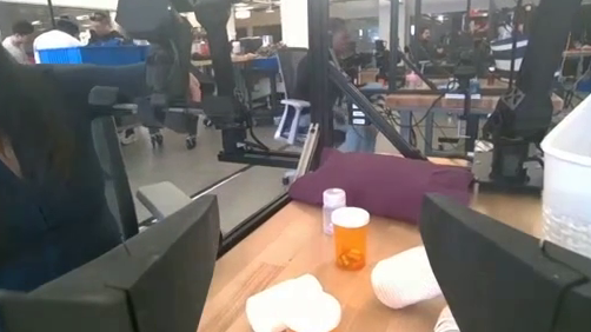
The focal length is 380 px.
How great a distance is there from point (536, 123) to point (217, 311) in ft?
1.842

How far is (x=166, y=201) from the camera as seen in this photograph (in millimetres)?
744

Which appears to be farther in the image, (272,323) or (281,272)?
(281,272)

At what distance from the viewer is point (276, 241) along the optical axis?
55.0 centimetres

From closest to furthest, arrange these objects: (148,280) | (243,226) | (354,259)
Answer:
(148,280) → (354,259) → (243,226)

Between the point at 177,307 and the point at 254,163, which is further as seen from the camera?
the point at 254,163

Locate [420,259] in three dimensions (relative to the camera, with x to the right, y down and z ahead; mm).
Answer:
(123, 92, 381)

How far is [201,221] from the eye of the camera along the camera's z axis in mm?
91

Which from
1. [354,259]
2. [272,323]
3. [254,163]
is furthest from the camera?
[254,163]

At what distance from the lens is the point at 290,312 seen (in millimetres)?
307

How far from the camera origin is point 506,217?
58.9 centimetres

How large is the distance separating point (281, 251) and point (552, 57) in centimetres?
49.7

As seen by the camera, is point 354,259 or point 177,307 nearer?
point 177,307

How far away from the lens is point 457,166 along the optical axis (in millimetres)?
679

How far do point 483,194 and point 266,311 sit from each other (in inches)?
18.96

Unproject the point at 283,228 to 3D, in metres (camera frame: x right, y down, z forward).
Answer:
(-0.019, 0.096, 0.590)

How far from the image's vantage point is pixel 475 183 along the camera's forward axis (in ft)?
2.337

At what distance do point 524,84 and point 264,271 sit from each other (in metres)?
0.497

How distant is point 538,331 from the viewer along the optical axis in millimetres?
67

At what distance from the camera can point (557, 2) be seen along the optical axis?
542 millimetres

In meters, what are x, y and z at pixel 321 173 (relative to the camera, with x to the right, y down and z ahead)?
(0.048, 0.014, 0.710)

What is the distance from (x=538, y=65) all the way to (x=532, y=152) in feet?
0.540

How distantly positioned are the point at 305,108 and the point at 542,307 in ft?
2.456
